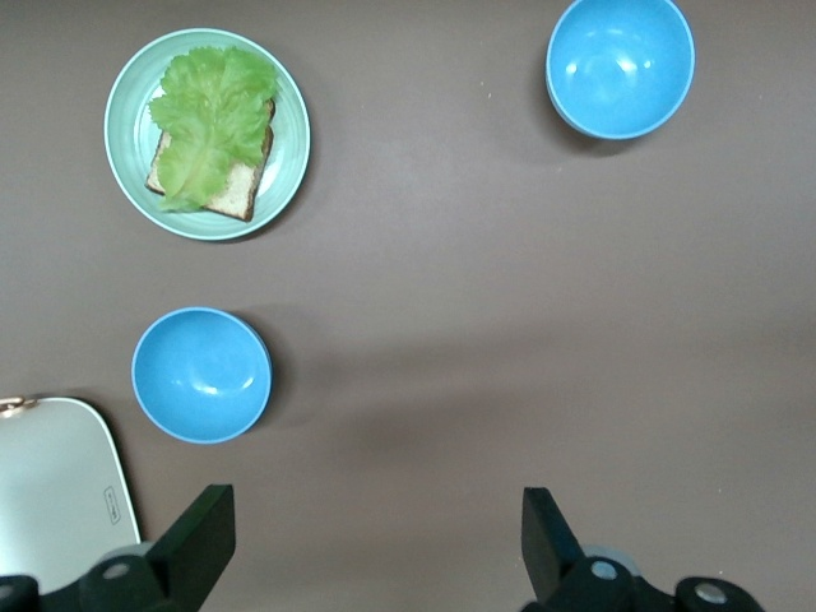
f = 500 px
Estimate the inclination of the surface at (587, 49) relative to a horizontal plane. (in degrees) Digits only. 18
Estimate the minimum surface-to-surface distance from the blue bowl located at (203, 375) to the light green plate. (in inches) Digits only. 2.6
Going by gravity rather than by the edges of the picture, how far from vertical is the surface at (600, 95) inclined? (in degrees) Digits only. 86
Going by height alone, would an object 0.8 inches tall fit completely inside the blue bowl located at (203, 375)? yes
